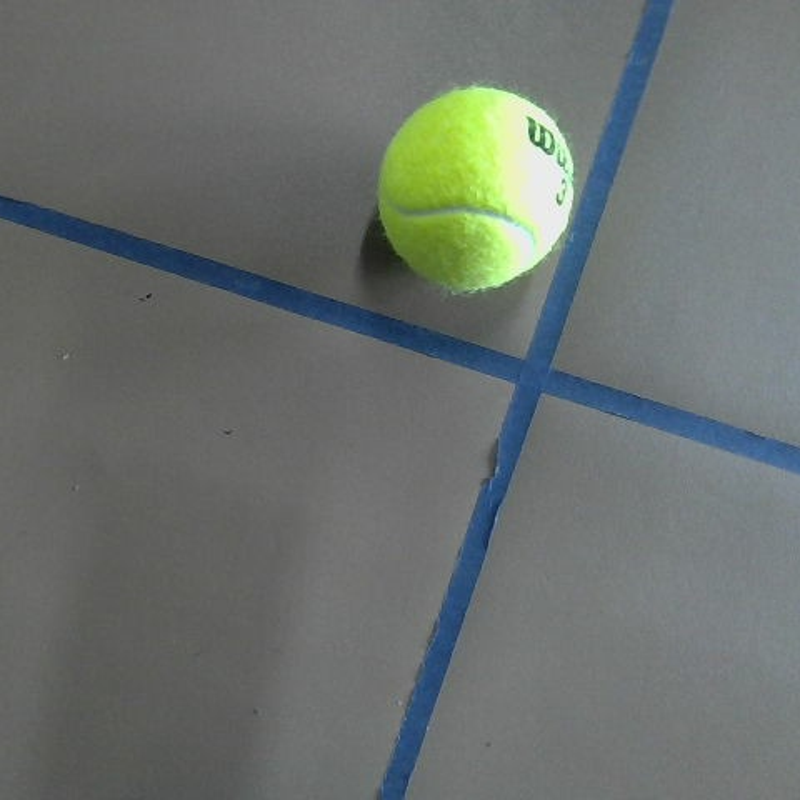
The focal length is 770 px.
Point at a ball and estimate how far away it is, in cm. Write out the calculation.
Position in the image: (475, 192)
Opposite edges: (386, 236), (563, 139)
Size in pixels = sqrt((563 - 386)**2 + (236 - 139)**2) = 202 px
True size ~ 6.6 cm
Distance from the camera = focal length * true size / size in pixels = 770 * 6.6 / 202 = 25.2 cm
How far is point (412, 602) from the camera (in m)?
0.313
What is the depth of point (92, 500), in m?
0.321
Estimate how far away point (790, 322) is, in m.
0.302
